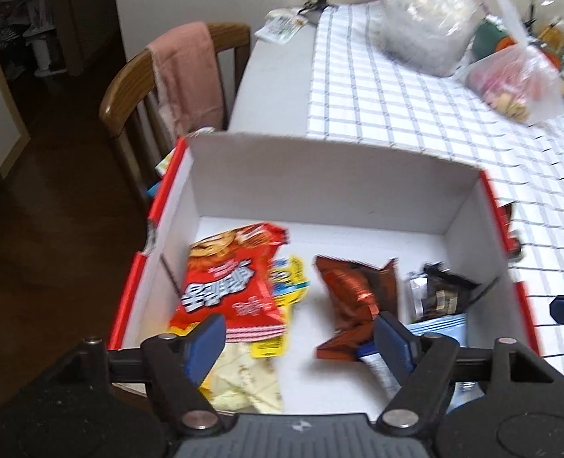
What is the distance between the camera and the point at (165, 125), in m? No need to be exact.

0.68 metres

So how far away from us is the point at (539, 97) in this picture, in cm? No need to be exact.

49 centimetres

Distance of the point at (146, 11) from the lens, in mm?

846 millimetres

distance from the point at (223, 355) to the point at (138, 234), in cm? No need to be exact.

110 centimetres

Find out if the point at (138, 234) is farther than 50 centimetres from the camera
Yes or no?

Yes

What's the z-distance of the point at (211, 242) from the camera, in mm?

294 millimetres

